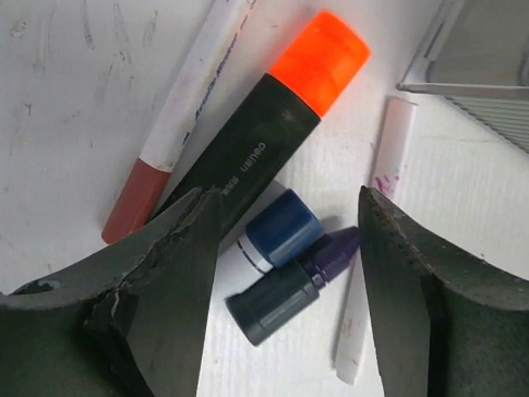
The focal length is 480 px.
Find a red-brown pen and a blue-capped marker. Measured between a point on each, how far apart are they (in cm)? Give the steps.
Red-brown pen: pixel (195, 80), depth ≈ 15.9 cm
Blue-capped marker: pixel (283, 228), depth ≈ 16.9 cm
Difference across the image ≈ 5.9 cm
Depth difference = 16.9 - 15.9 = 1.0 cm
Total distance = sqrt(difference across the image^2 + depth difference^2) = sqrt(5.9^2 + 1.0^2) = 6.0 cm
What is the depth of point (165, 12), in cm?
16.2
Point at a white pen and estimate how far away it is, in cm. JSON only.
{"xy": [355, 323], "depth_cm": 20.3}
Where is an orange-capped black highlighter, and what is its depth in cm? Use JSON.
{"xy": [278, 130], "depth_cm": 16.6}
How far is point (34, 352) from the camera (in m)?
0.050
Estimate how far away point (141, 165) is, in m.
0.157
